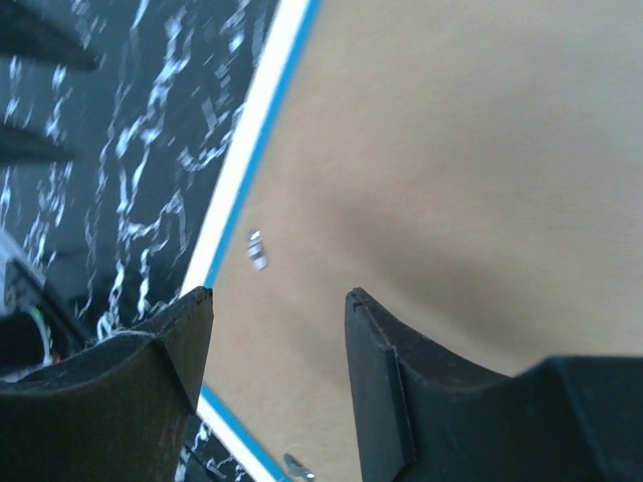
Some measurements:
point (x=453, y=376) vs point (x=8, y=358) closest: Point (x=453, y=376)
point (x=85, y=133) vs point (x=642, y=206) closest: Point (x=642, y=206)
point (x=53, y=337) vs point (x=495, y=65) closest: Point (x=495, y=65)
